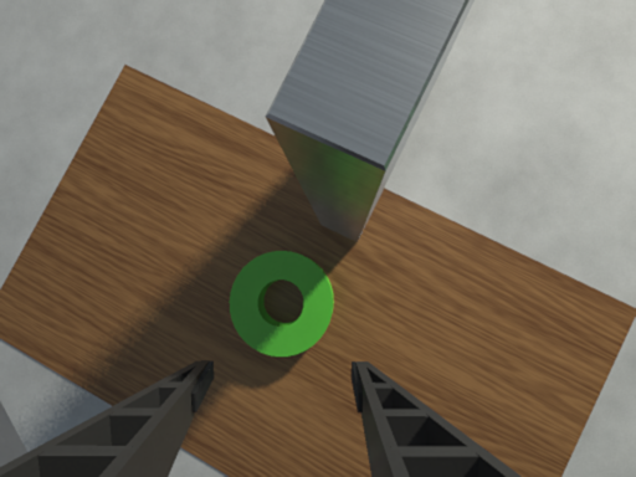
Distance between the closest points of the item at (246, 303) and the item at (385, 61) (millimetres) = 26
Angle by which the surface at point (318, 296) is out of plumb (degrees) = 90
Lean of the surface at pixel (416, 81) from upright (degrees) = 89
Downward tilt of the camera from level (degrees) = 83
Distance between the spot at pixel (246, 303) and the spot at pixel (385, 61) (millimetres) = 201
